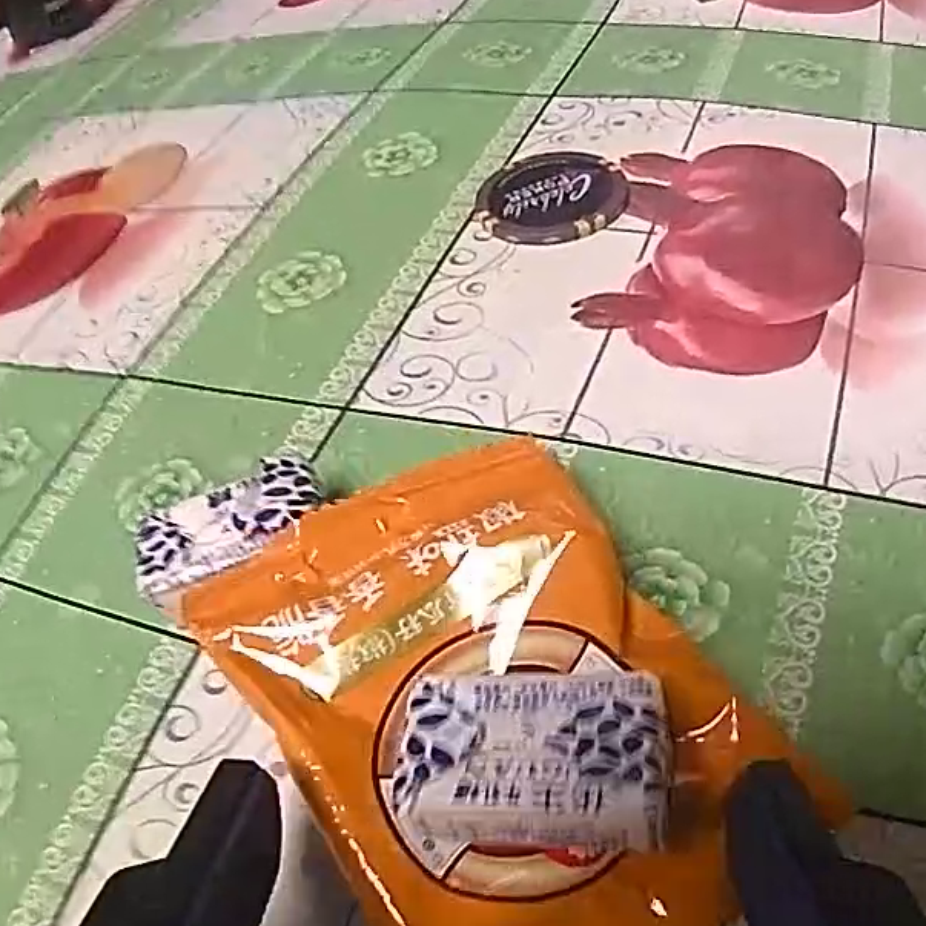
1. Suppose the robot's fingers can barely span the small candy at (552, 763). Would they span the orange cracker packet at (475, 562)?
No
2. If the items were numbered upward starting from the bottom of the picture, which of the orange cracker packet at (475, 562) or the small candy at (552, 763) gets the smaller number?
The small candy
3. Which word should not go in the gap of 'in real life, the orange cracker packet at (475, 562) is ___ than the small candy at (552, 763)', smaller or bigger?
Smaller
